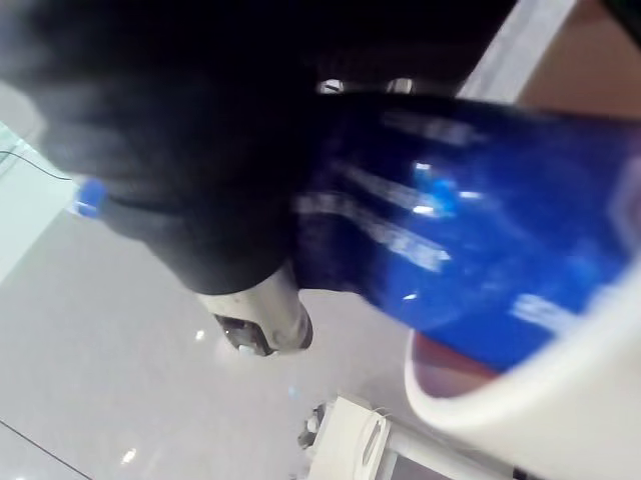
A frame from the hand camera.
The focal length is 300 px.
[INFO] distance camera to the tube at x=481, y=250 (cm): 5.7
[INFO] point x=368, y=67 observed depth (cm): 7.4
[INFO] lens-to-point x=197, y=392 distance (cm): 73.5
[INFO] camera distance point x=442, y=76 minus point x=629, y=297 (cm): 3.7
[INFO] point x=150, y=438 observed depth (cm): 70.3
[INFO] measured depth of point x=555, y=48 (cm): 8.0
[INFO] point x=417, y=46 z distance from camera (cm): 6.9
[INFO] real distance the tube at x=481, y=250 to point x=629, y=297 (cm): 2.1
